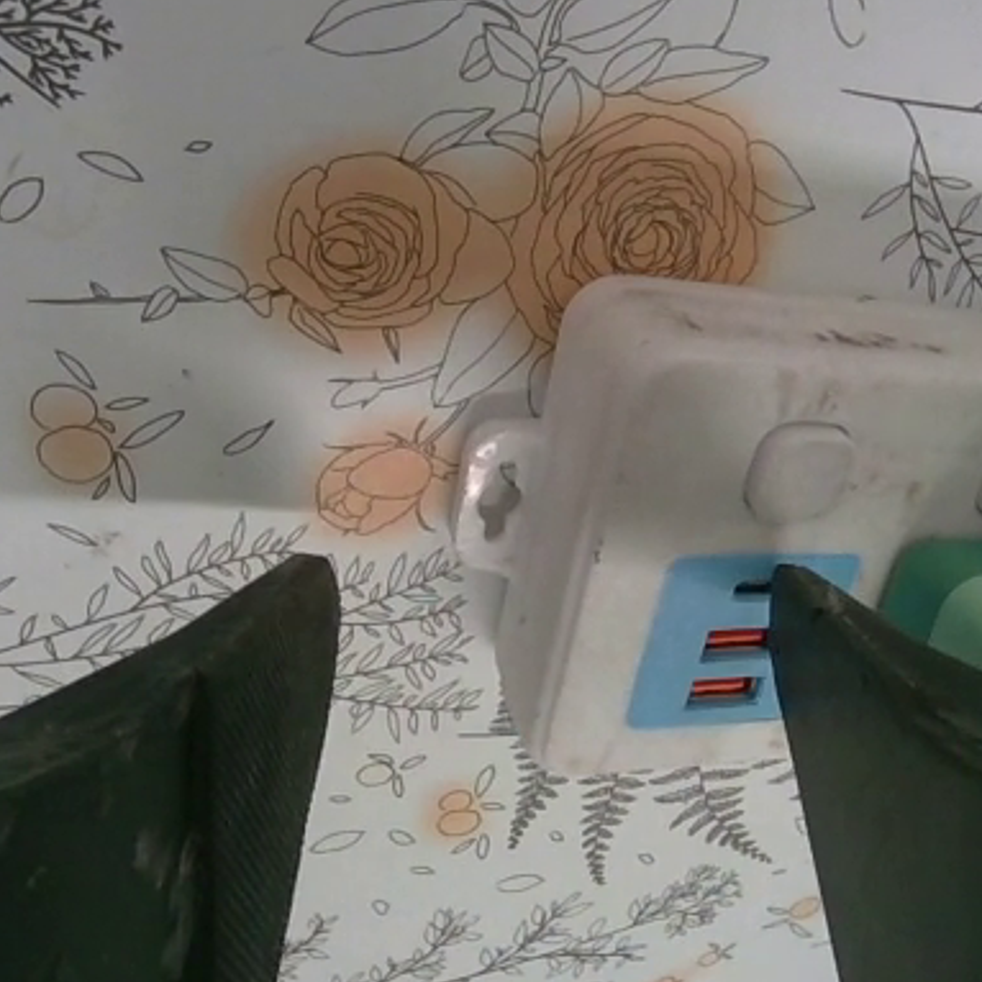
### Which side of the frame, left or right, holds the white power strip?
right

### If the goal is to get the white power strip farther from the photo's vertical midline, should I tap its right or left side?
left

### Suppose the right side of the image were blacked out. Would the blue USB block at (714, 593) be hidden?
yes

